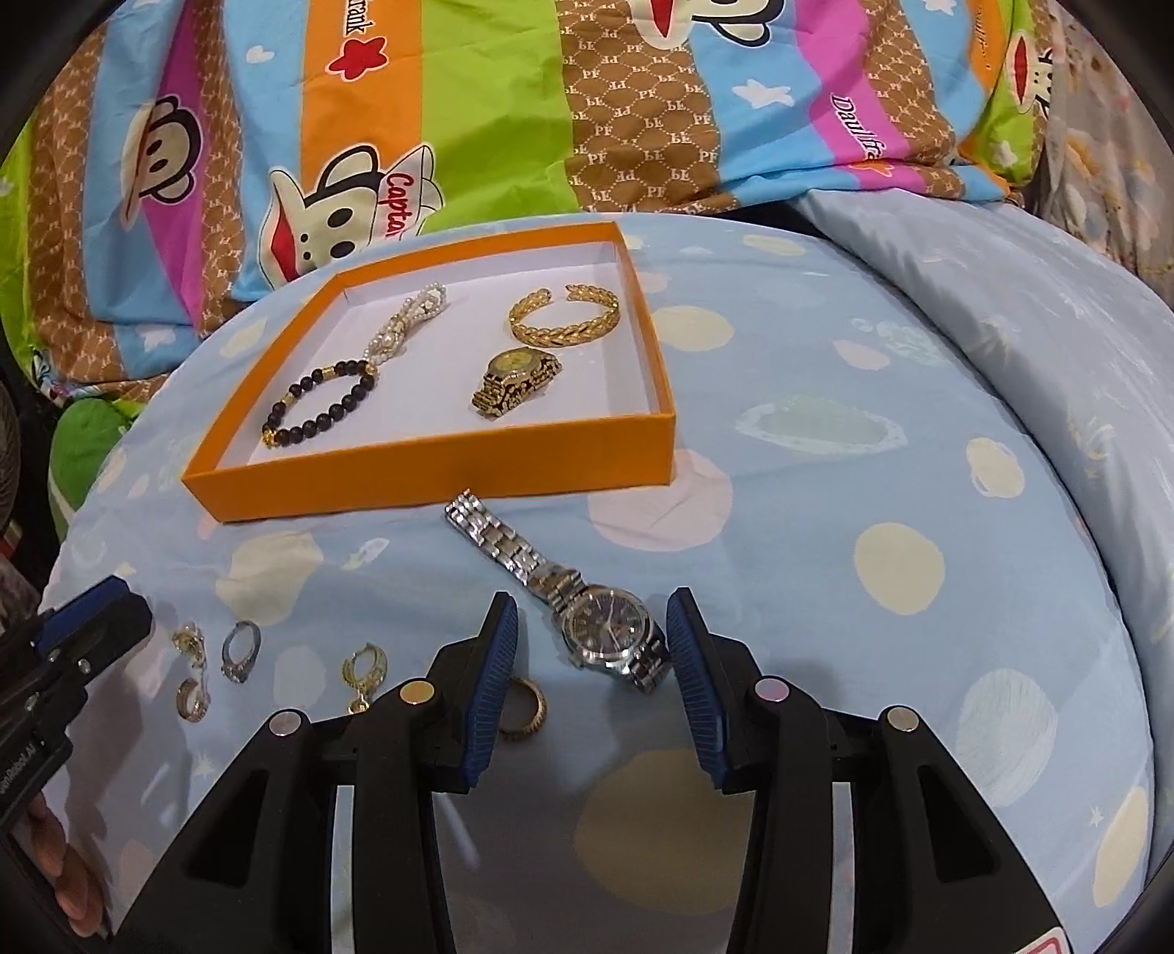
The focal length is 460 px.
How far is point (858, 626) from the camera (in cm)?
11.2
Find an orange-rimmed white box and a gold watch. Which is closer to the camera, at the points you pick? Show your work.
Orange-rimmed white box: at (601, 428), depth ≈ 13.3 cm
Gold watch: at (515, 372), depth ≈ 18.1 cm
Comparison: 13.3 < 18.1
Closer: orange-rimmed white box
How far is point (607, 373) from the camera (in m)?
0.198
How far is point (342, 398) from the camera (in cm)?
20.0
